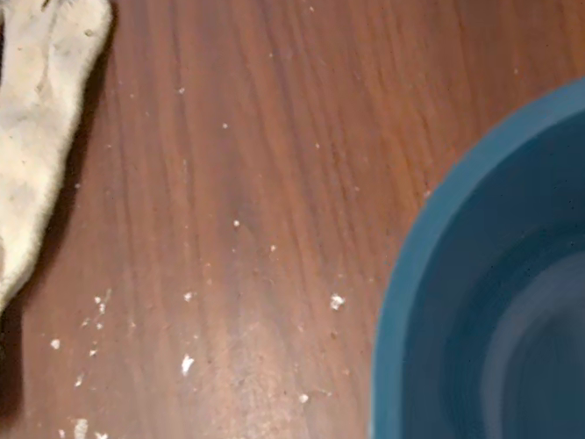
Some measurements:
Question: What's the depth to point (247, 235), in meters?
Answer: 0.226 meters

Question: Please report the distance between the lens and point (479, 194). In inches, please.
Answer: 4.1 inches

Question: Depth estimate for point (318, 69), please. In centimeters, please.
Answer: 23.0 centimeters

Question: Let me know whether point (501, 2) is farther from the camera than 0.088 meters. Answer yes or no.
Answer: Yes

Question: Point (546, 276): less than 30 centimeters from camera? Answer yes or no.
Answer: Yes

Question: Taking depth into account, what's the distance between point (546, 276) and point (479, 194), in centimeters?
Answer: 6.6 centimeters

